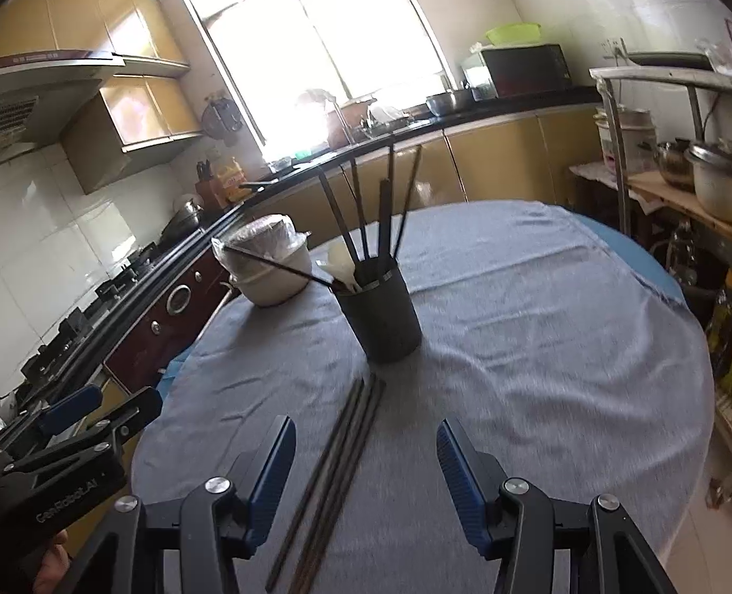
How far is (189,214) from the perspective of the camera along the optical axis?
1.436 meters

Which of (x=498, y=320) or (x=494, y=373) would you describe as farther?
(x=498, y=320)

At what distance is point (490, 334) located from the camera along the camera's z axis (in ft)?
1.140

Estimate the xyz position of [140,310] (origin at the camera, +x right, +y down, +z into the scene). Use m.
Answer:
(-0.501, 0.015, 0.602)

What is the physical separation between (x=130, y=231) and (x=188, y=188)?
577 millimetres

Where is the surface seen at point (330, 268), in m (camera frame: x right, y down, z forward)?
(-0.039, -0.031, 0.354)

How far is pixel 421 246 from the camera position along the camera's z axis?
1.994 ft

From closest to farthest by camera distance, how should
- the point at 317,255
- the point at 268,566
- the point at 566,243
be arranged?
1. the point at 268,566
2. the point at 566,243
3. the point at 317,255

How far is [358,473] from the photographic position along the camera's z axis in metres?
0.262

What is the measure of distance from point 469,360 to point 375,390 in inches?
4.21

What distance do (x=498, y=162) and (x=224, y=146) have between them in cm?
146.0

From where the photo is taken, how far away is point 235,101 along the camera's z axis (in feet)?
4.974

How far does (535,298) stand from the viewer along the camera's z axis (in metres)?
0.365

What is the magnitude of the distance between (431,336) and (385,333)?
0.066m

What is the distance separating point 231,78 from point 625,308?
207.2 cm

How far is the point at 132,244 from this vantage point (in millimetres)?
1245

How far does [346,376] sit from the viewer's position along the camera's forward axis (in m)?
0.382

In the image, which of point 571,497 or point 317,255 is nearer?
point 571,497

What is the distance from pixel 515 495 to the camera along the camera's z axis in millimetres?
67

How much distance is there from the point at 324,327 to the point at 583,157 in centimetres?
136.8

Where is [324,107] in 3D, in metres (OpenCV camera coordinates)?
(-0.206, -0.974, 1.454)

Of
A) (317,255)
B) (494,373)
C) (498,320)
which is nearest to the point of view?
(494,373)

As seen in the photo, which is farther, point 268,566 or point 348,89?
point 348,89
